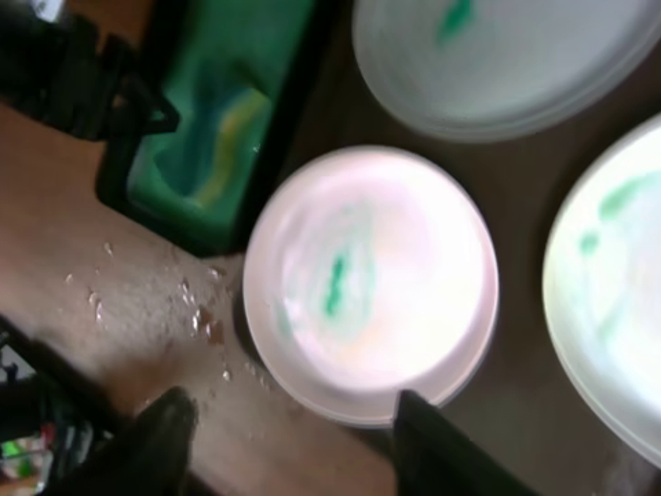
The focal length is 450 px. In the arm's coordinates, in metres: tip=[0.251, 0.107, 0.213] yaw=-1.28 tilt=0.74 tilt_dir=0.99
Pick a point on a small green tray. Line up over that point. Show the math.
Small green tray: pixel (263, 42)
Going straight down, the gripper lands at: (468, 336)
Offset right in the image ~ -0.161 m
Offset up in the image ~ 0.250 m
Image right, in the arm's axes = (cos(yaw), sin(yaw)) = (cos(-1.28), sin(-1.28)) = (0.287, -0.958)
Image up, in the arm's axes = (-sin(yaw), cos(yaw)) = (0.958, 0.287)
Move = offset right * image right + offset up * image up = -0.161 * (0.287, -0.958) + 0.250 * (0.958, 0.287) = (0.193, 0.226) m
Target = tip + move = (0.251, 0.107) + (0.193, 0.226) = (0.444, 0.333) m
Distance to move = sqrt(0.193**2 + 0.226**2) = 0.297 m
Lined up to begin with (within 0.02 m)? 0.297 >= 0.02, so no
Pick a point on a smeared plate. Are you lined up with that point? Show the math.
Smeared plate: pixel (369, 281)
Going straight down, the gripper lands at: (468, 336)
Offset right in the image ~ -0.067 m
Offset up in the image ~ 0.036 m
Image right, in the arm's axes = (cos(yaw), sin(yaw)) = (cos(-1.28), sin(-1.28)) = (0.287, -0.958)
Image up, in the arm's axes = (-sin(yaw), cos(yaw)) = (0.958, 0.287)
Move = offset right * image right + offset up * image up = -0.067 * (0.287, -0.958) + 0.036 * (0.958, 0.287) = (0.015, 0.075) m
Target = tip + move = (0.251, 0.107) + (0.015, 0.075) = (0.266, 0.182) m
Distance to move = sqrt(0.015**2 + 0.075**2) = 0.076 m
Lined up (within 0.02 m)? 0.076 >= 0.02, so no
